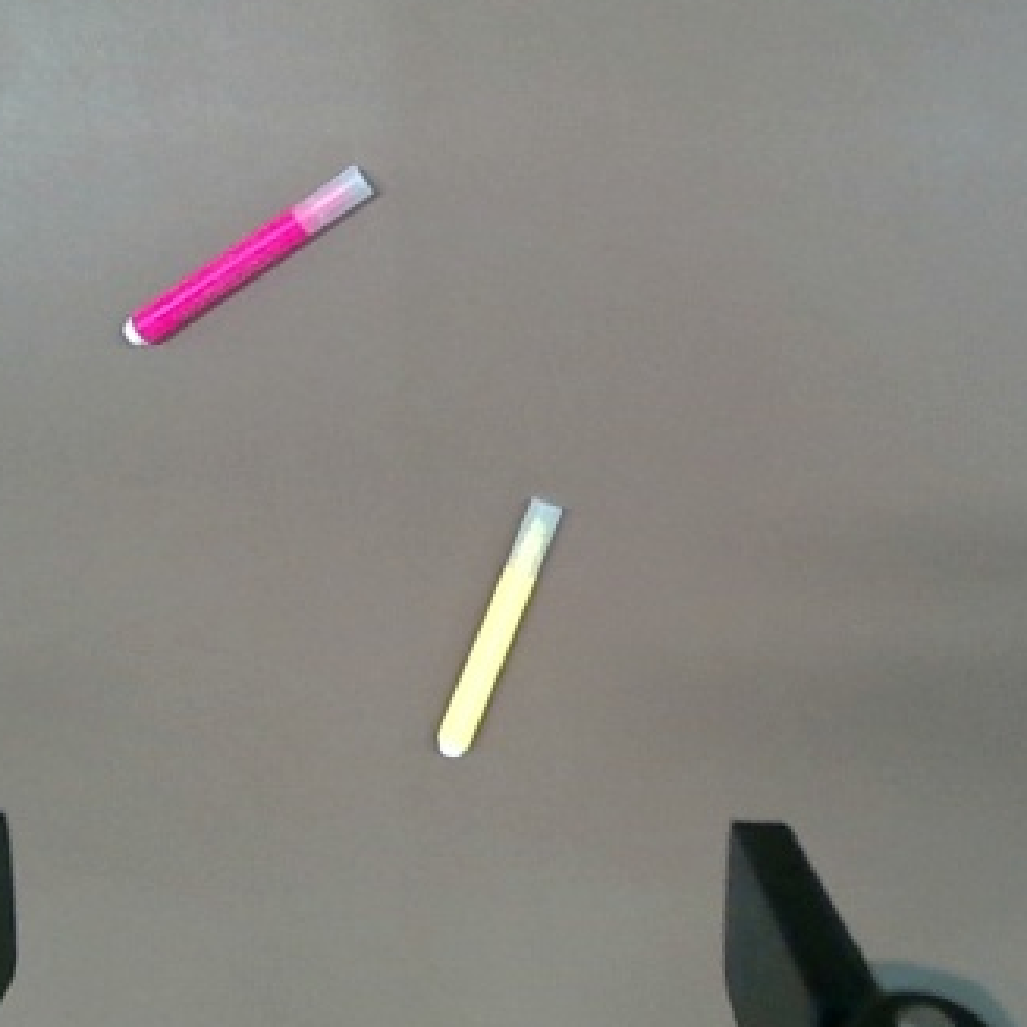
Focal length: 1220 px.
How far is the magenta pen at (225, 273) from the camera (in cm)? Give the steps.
Real size ≈ 13.5 cm
Opposite edges: (128, 341), (365, 177)
Size in the image = √((365 - 128)² + (341 - 177)²) = 288 px
Distance from the camera = focal length × real size / size in the image = 1220 × 13.5 / 288 = 57.2 cm
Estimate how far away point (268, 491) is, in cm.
58.5
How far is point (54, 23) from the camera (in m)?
0.562
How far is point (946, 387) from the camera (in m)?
0.563
